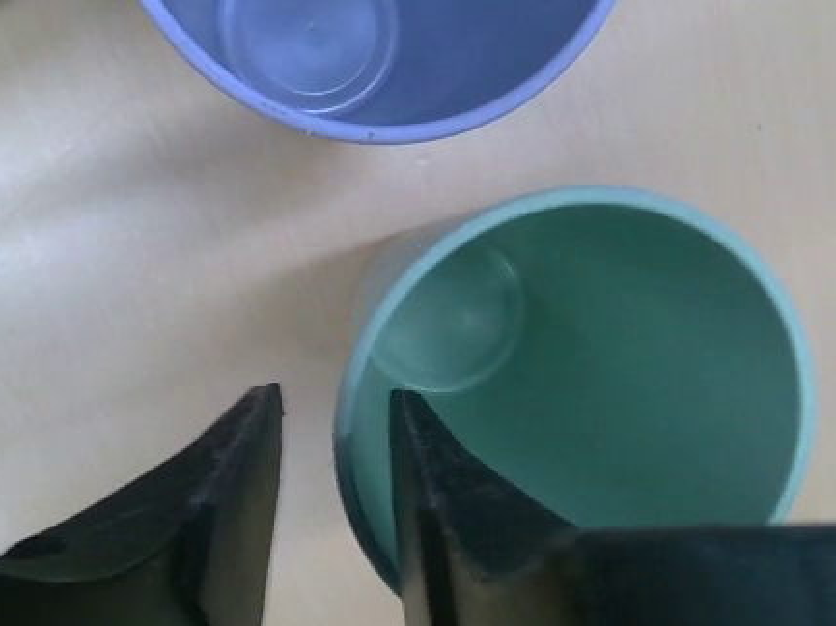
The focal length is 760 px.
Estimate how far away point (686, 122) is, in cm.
25.4
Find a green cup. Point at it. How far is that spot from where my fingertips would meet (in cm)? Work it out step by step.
Where the fingertips would meet: at (334, 402), depth: about 14.9 cm
Green cup: at (605, 346), depth: about 18.4 cm
Forward = object depth - fingertip depth = 18.4 - 14.9 = 3.5 cm
Right of the fingertips: about 6.4 cm
Down from the fingertips: about -1.0 cm
Distance = sqrt(forward^2 + right^2 + down^2) = sqrt(3.5^2 + 6.4^2 + (-1.0)^2) = 7.4 cm
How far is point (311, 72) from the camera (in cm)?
22.5
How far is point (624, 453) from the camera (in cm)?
16.7
